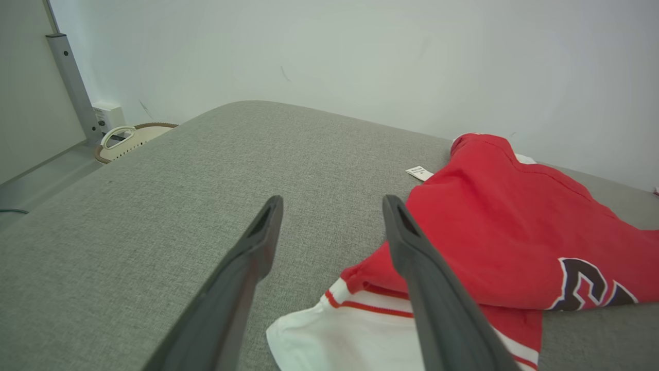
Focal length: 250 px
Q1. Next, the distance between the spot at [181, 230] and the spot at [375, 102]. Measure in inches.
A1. 19.5 in

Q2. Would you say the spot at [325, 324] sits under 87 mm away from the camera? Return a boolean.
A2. False

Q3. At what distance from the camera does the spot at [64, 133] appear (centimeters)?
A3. 65.4 cm

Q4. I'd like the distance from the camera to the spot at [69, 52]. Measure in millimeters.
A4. 610 mm

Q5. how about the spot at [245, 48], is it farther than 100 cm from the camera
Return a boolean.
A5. False

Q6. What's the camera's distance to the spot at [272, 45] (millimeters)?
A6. 567 mm

